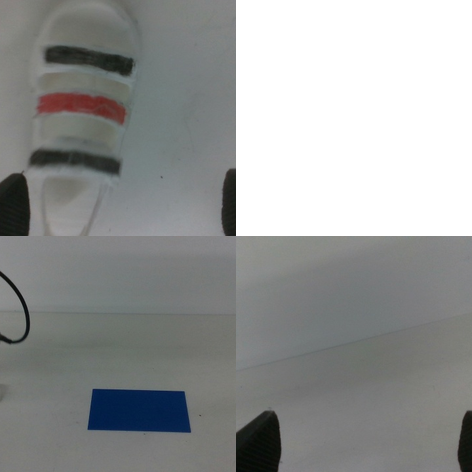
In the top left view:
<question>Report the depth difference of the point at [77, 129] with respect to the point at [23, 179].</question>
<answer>Approximately 3.2 cm</answer>
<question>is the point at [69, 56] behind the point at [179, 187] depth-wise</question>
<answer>No</answer>
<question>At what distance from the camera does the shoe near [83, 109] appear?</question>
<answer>Approximately 15.0 cm</answer>
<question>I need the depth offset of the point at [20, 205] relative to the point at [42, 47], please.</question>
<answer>Approximately -5.0 cm</answer>
